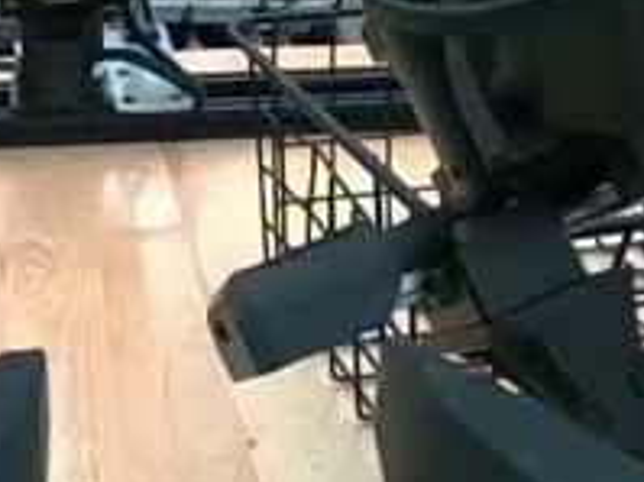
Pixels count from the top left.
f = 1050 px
I want to know how far the spot at (428, 441) is from the camera. Roughly is fine.
95 millimeters.
Could you figure out which of the spot at (480, 205) and the spot at (176, 396) is farther away?
The spot at (176, 396).
Find the depth of the spot at (173, 373). Roughly is fine.
434 millimeters.
